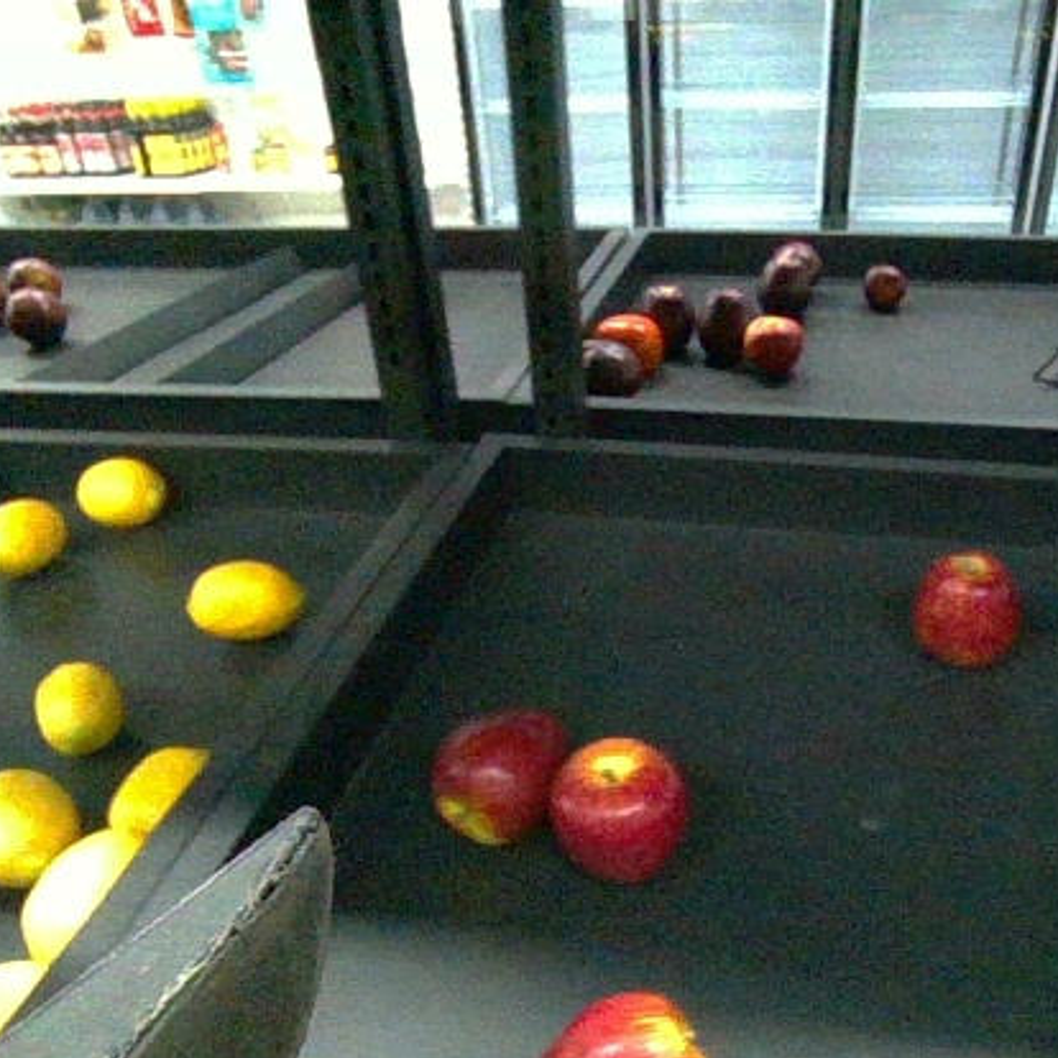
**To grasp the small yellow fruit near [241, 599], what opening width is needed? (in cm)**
8.7 centimeters

